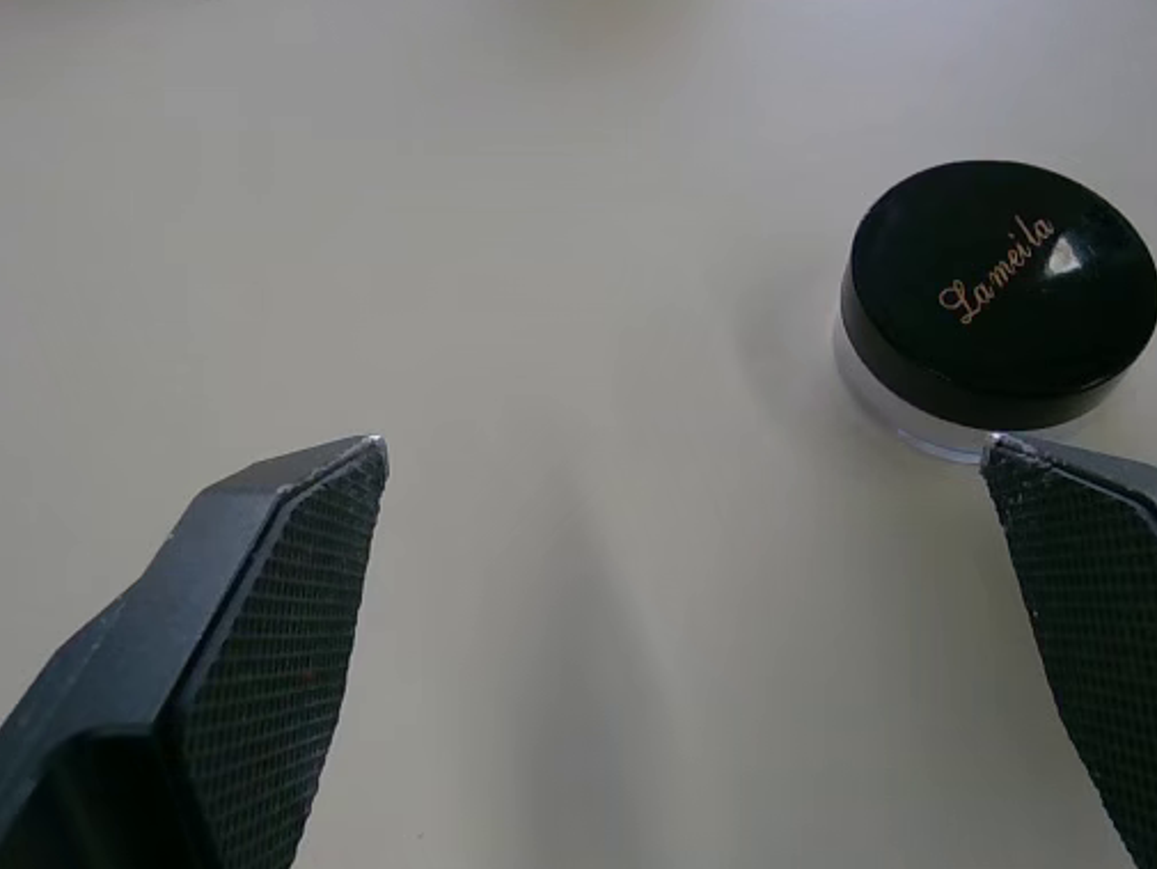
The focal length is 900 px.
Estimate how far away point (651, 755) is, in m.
0.144
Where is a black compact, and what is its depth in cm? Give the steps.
Location: (1000, 299)
Edges: (892, 425), (1080, 185)
Apparent span = √((1080 - 892)² + (425 - 185)²) = 305 px
Physical span ≈ 5.5 cm
Distance from the camera = focal length · physical span / apparent span = 900 · 5.5 / 305 = 16.2 cm
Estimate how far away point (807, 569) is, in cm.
15.7
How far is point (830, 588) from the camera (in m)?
0.154
